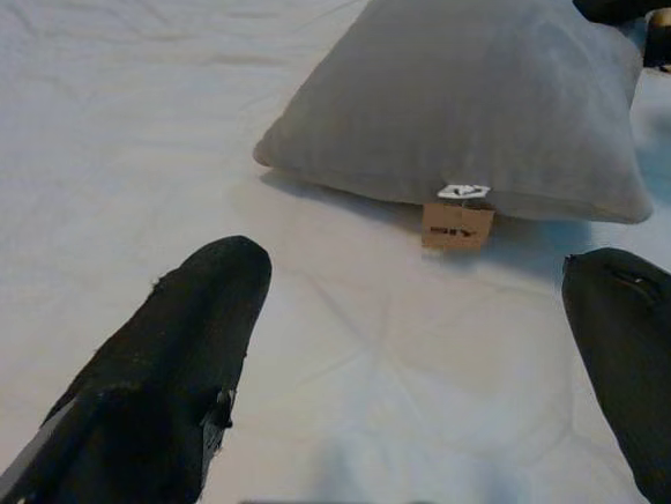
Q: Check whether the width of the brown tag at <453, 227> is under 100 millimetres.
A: yes
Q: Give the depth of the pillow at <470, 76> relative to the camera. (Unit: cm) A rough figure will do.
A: Roughly 28 centimetres.
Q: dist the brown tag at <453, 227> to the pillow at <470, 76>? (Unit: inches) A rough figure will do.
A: approx 4 inches
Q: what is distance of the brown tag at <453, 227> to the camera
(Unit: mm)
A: 309 millimetres from the camera.
